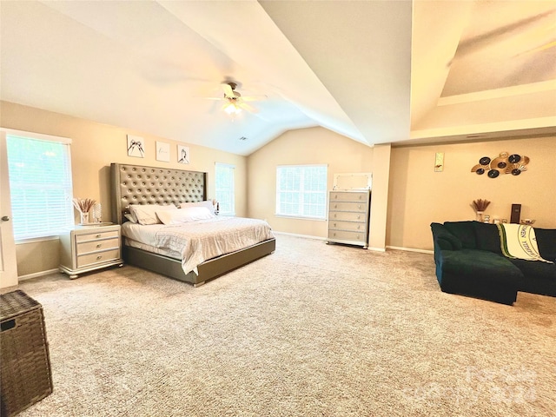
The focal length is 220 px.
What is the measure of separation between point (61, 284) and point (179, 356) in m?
2.44

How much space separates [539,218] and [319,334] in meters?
4.71

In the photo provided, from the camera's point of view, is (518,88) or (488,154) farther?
(488,154)

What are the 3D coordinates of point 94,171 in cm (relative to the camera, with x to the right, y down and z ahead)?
(-303, -61, 367)

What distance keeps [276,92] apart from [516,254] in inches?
169

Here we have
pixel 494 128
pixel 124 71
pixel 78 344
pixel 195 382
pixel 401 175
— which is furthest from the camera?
pixel 401 175

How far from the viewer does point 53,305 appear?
242cm

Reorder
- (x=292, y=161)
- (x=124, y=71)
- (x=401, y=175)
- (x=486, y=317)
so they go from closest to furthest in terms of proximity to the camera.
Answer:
(x=486, y=317) → (x=124, y=71) → (x=401, y=175) → (x=292, y=161)

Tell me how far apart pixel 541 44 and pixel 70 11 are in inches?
185

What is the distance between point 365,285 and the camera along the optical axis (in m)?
3.08

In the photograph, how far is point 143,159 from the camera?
4.30 m

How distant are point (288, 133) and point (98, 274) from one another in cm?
514

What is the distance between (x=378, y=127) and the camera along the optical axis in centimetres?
350

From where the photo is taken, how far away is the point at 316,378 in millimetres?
1542

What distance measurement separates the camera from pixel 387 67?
70.3 inches

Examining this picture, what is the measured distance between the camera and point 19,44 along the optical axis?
7.48 feet

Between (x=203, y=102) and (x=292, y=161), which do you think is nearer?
(x=203, y=102)

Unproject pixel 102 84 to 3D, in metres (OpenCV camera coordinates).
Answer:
(-2.39, -1.68, 3.03)

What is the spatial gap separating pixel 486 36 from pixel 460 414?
3.18 metres

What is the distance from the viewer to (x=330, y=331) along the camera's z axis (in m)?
2.06

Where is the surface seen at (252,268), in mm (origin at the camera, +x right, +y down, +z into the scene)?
(-428, 993, 3715)

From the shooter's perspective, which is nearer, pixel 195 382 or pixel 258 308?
pixel 195 382

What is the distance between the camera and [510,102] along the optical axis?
336 cm
